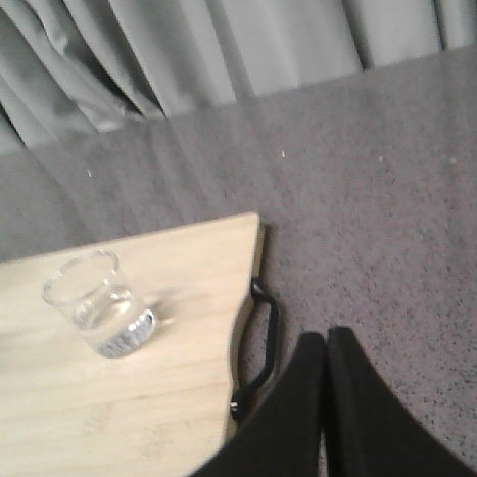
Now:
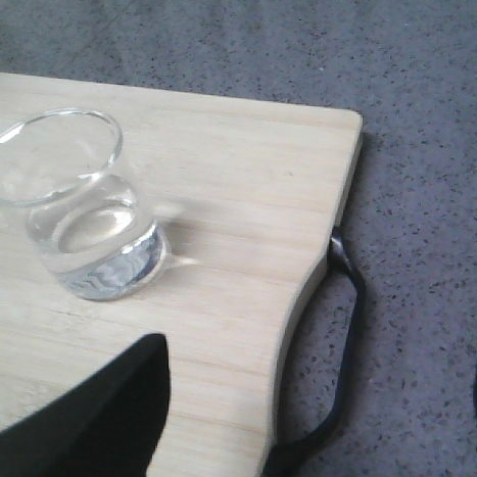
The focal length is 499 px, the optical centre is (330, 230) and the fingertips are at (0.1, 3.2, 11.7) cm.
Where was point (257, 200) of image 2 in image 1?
[203, 278]
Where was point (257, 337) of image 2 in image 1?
[216, 343]
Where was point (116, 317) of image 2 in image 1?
[135, 359]
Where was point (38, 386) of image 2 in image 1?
[99, 405]
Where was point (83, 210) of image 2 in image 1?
[103, 307]
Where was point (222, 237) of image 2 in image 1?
[186, 302]
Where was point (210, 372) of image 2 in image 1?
[193, 367]
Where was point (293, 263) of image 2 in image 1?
[230, 302]
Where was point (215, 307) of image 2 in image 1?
[189, 338]
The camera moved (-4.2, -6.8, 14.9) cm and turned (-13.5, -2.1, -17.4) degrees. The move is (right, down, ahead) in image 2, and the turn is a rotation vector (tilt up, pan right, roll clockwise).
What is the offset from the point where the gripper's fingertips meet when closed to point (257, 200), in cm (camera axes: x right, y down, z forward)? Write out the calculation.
Match in image 1: (203, 278)
Lens distortion: small
With the camera's turn undone = (203, 278) rotated by (13.5, 2.1, 17.4) degrees = (230, 124)
Disparity in y = 124 - 200 = -76 px
Pixels from centre = 124 - 230 = -106 px
Depth = (focal length * move down - pixels from centre * move ahead) / disparity = (499 * (-6.8) - (-106) * 14.9) / (-76) = (-3393.2 - (-1579.4)) / (-76) = -1813.8 / (-76) = 23.9 cm
Right of the camera = (x - centre x) * depth / focal length = (257 - 330) * 23.9 / 499 = -3.5 cm
Down from the camera = (y - centre y) * depth / focal length = (200 - 230) * 23.9 / 499 = -1.4 cm
Offset = (right, down, depth) - fingertips = (-3.5, -1.4, 23.9) - (0.1, 3.2, 11.7) = (-3.6, -4.6, 12.2) cm
Between the fingers? no
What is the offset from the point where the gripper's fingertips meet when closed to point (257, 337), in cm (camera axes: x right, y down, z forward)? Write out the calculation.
Match in image 1: (216, 343)
Lens distortion: small
With the camera's turn undone = (216, 343) rotated by (13.5, 2.1, 17.4) degrees = (226, 190)
Disparity in y = 190 - 337 = -147 px
Pixels from centre = 190 - 230 = -40 px
Depth = (focal length * move down - pixels from centre * move ahead) / disparity = (499 * (-6.8) - (-40) * 14.9) / (-147) = (-3393.2 - (-596)) / (-147) = -2797.2 / (-147) = 19.0 cm
Right of the camera = (x - centre x) * depth / focal length = (257 - 330) * 19.0 / 499 = -2.8 cm
Down from the camera = (y - centre y) * depth / focal length = (337 - 230) * 19.0 / 499 = 4.1 cm
Offset = (right, down, depth) - fingertips = (-2.8, 4.1, 19.0) - (0.1, 3.2, 11.7) = (-2.9, 0.9, 7.3) cm
Between the fingers? no
